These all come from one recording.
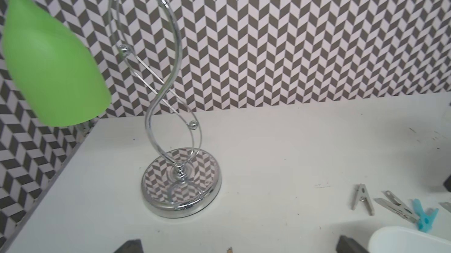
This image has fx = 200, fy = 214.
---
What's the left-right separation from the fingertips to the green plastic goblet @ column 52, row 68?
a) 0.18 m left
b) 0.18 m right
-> a) 0.18 m left
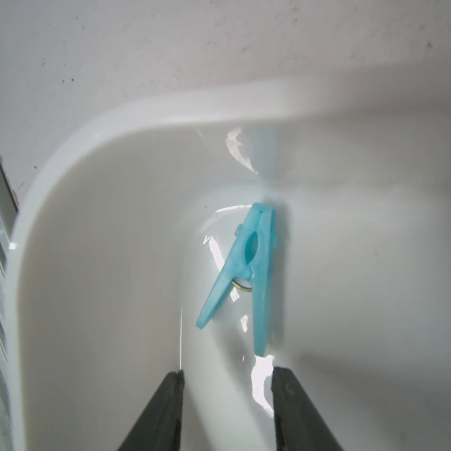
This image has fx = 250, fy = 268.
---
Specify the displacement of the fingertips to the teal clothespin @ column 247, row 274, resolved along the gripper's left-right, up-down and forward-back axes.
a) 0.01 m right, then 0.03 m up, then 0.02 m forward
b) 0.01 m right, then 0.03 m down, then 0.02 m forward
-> a) 0.01 m right, then 0.03 m up, then 0.02 m forward
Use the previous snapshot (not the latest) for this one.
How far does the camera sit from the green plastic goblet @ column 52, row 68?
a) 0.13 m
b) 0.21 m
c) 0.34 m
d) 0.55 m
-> b) 0.21 m
